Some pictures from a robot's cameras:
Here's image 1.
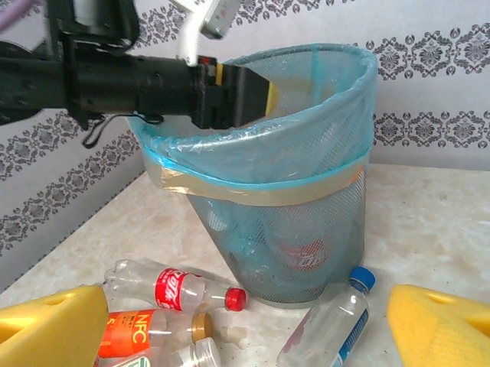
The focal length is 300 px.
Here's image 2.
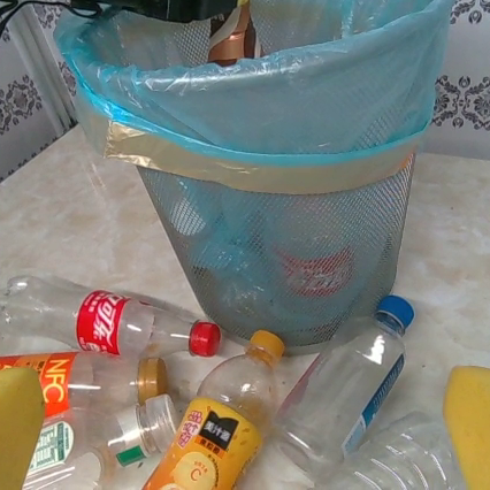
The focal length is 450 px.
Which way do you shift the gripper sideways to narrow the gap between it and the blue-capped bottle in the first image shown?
right
